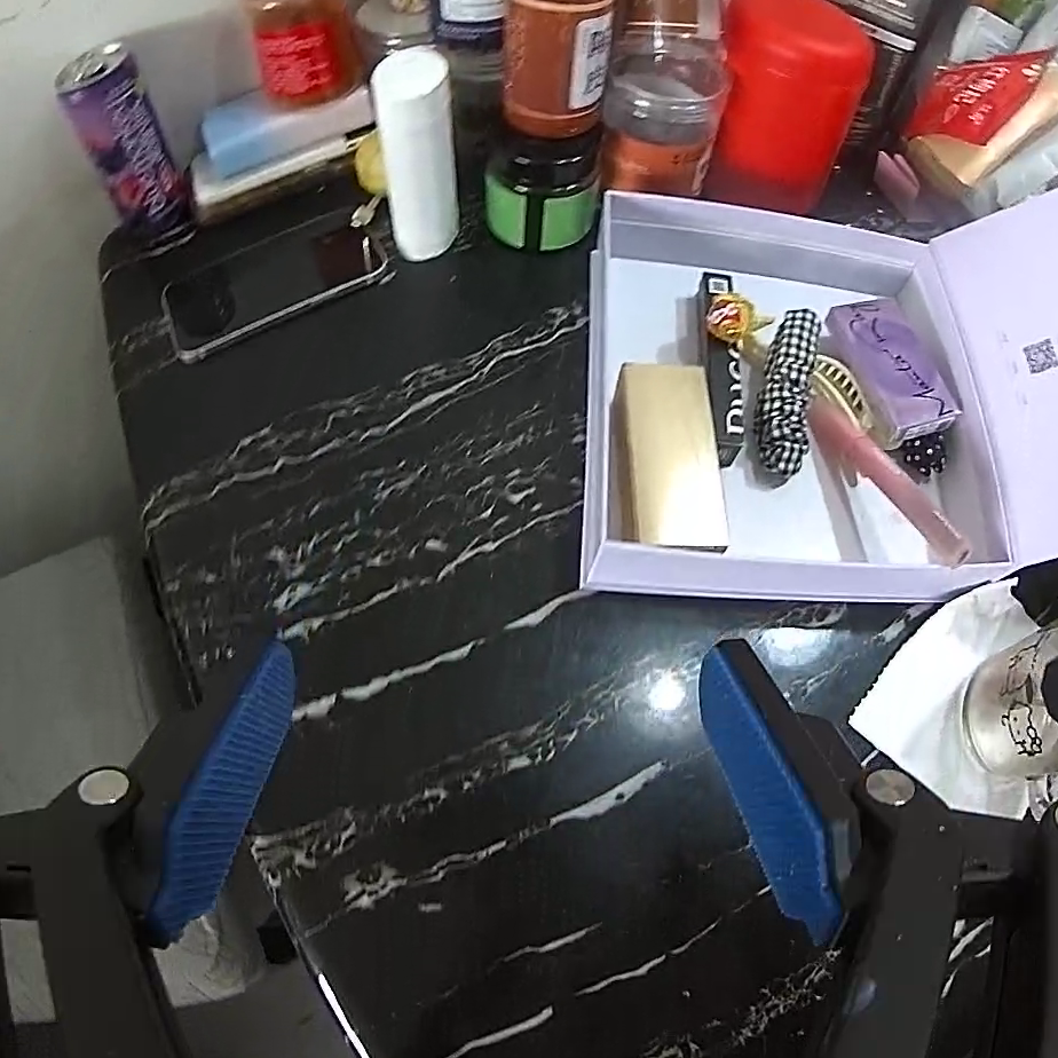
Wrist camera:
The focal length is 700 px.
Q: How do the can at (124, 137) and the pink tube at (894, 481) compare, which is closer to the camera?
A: pink tube
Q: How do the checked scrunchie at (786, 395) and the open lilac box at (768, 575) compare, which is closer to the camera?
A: open lilac box
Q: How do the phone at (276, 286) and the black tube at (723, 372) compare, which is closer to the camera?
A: black tube
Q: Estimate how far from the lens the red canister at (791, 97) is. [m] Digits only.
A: 0.362
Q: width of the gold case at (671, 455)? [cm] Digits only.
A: 5.2
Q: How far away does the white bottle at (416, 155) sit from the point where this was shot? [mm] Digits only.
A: 363
